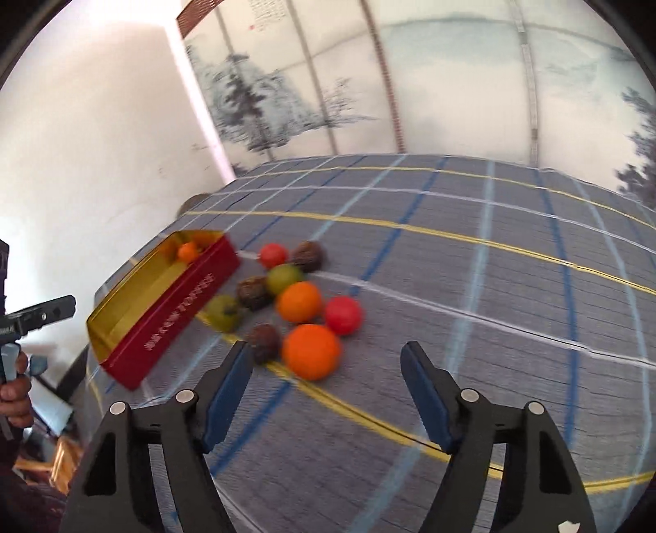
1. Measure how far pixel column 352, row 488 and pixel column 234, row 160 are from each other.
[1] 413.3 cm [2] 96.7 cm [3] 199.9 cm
[3]
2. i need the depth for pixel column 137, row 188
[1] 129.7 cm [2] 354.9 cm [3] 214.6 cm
[1]
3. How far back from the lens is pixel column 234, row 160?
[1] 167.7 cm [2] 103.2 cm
[1]
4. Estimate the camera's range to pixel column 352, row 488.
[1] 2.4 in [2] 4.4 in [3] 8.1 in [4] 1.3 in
[2]
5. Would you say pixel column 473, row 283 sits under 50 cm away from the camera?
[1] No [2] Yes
[2]
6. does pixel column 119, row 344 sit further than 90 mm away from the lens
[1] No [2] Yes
[2]
